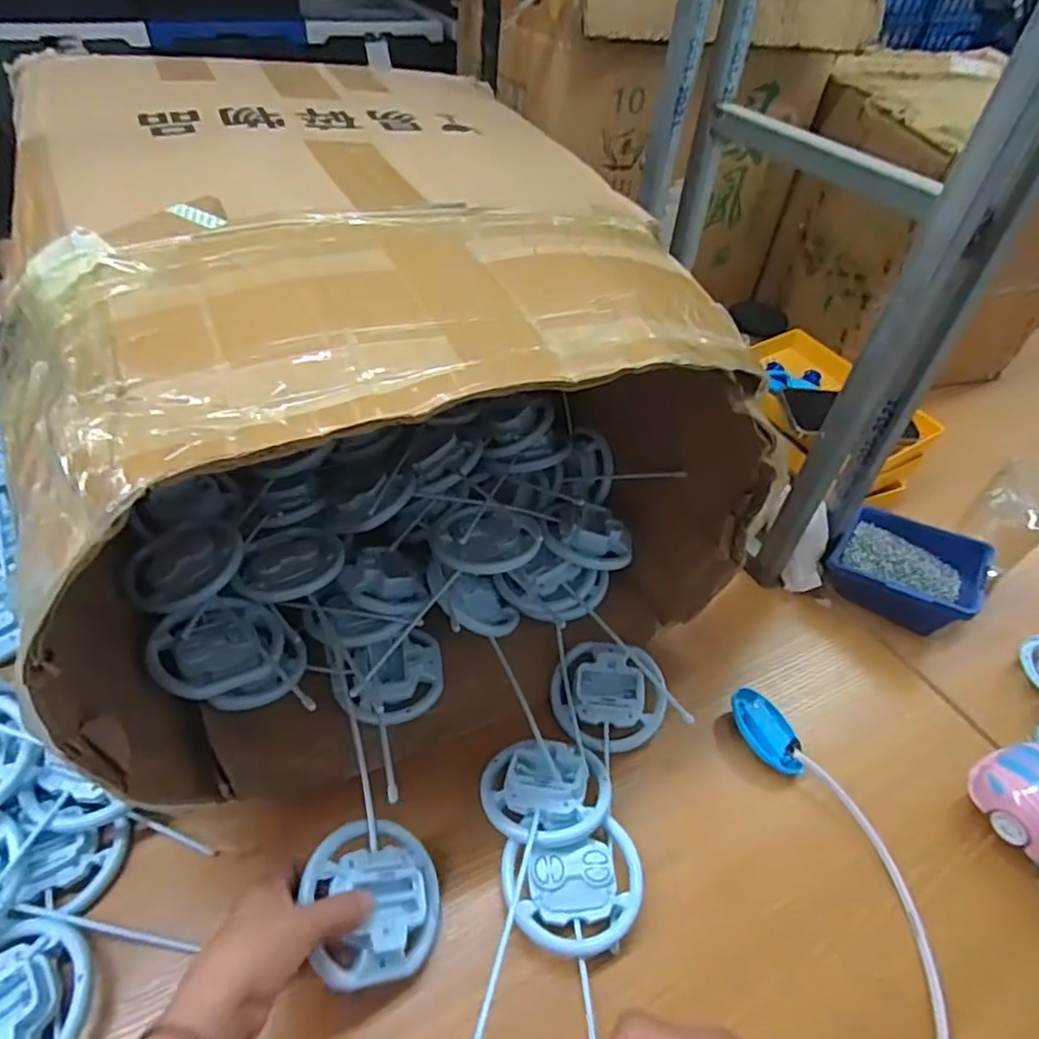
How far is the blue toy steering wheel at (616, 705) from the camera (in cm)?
60.0
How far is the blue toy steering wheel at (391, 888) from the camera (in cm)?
46.1
